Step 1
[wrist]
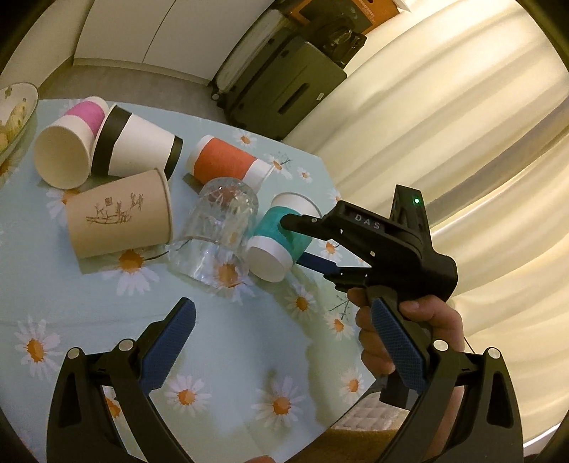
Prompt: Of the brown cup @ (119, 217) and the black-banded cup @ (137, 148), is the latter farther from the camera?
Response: yes

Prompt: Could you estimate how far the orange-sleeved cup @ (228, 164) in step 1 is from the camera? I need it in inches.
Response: I'd estimate 8.7 inches.

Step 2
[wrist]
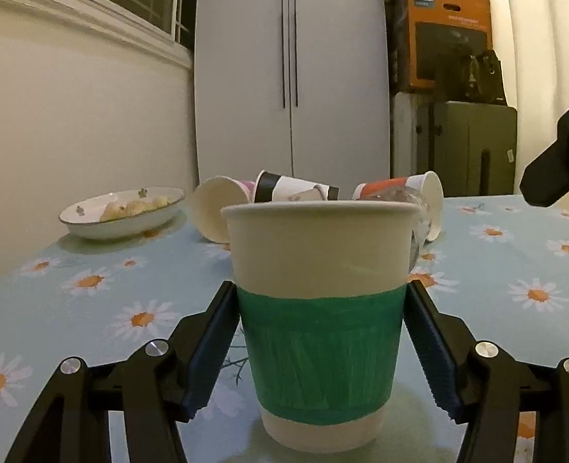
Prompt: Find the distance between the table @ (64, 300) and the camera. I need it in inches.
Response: It's about 9.1 inches away.

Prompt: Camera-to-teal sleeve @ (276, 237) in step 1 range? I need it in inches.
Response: Estimated at 8.7 inches.

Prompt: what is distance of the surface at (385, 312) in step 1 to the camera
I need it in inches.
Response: Around 3.7 inches.

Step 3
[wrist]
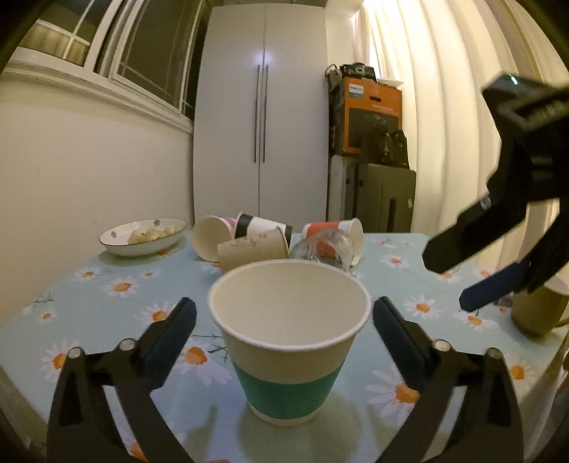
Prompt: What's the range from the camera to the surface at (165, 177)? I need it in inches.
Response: Estimated at 43.5 inches.

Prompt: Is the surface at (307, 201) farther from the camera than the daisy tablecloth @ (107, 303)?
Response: yes

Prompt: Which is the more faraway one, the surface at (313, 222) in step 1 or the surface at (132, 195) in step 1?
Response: The surface at (313, 222) in step 1 is farther.

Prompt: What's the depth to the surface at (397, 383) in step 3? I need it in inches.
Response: The camera is 5.0 inches from the surface at (397, 383) in step 3.

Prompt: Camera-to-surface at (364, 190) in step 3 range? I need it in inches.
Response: The surface at (364, 190) in step 3 sits about 44.7 inches away.

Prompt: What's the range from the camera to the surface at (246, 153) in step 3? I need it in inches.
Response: Looks like 58.0 inches.

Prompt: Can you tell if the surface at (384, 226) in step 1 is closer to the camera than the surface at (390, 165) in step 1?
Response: yes

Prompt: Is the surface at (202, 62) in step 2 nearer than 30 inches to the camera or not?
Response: no

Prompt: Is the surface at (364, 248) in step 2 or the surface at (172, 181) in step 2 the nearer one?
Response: The surface at (364, 248) in step 2, I think.

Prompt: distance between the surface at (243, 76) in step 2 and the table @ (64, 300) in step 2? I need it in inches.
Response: About 58.1 inches.

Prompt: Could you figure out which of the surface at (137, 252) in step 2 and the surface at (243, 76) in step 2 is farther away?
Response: The surface at (243, 76) in step 2, by depth.

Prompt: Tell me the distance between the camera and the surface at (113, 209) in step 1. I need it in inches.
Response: Looks like 4.7 inches.

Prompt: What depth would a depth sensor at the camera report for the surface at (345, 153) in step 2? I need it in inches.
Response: The surface at (345, 153) in step 2 sits about 60.5 inches away.

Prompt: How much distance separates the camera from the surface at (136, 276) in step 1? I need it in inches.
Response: Roughly 6.3 inches.

